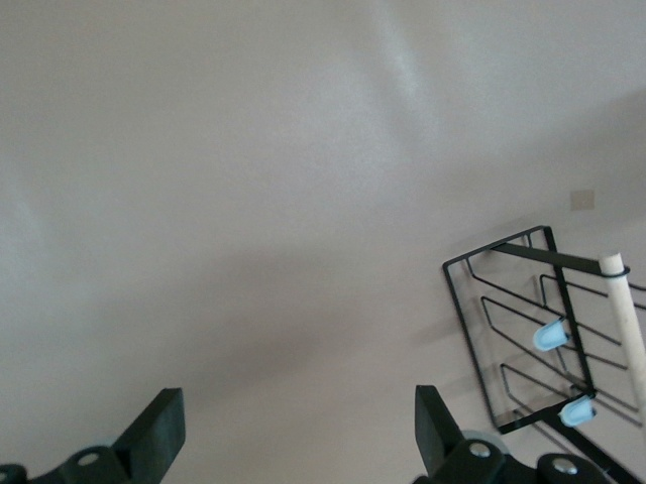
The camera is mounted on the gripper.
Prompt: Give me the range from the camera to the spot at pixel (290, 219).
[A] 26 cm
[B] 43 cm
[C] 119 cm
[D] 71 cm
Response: [B]

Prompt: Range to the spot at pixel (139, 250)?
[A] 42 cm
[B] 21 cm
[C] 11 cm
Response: [A]

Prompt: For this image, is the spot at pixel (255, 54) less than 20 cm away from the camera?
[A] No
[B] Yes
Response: [A]

